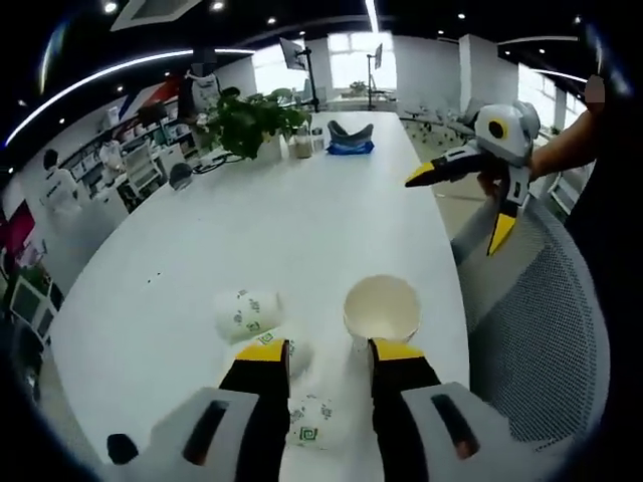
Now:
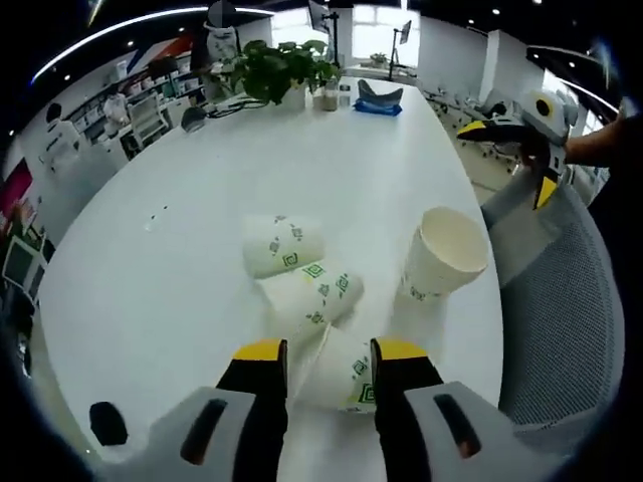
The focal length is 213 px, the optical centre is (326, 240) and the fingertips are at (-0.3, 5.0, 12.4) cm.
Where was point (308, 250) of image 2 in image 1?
[267, 319]
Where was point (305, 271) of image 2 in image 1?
[260, 340]
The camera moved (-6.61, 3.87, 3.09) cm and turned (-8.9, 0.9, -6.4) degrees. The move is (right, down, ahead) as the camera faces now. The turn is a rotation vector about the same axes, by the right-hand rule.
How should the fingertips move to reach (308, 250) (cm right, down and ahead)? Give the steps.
Match in image 1: (267, 319)
Lens distortion: too large to triangulate
Depth ≈ 22.0 cm
Right of the camera = (x - centre x) × depth / focal length = (308 - 326) × 22.0 / 213 = -1.9 cm
Down from the camera = (y - centre y) × depth / focal length = (250 - 240) × 22.0 / 213 = 1.0 cm
Offset = (right, down, depth) - fingertips = (-1.9, 1.0, 22.0) - (-0.3, 5.0, 12.4) = (-1.6, -4.0, 9.6) cm
Between the fingers? no
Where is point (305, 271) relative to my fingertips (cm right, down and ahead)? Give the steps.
Match in image 1: (260, 340)
Lens distortion: too large to triangulate
Depth ≈ 18.3 cm
Right of the camera = (x - centre x) × depth / focal length = (305 - 326) × 18.3 / 213 = -1.8 cm
Down from the camera = (y - centre y) × depth / focal length = (271 - 240) × 18.3 / 213 = 2.7 cm
Offset = (right, down, depth) - fingertips = (-1.8, 2.7, 18.3) - (-0.3, 5.0, 12.4) = (-1.5, -2.3, 5.9) cm
Between the fingers? no
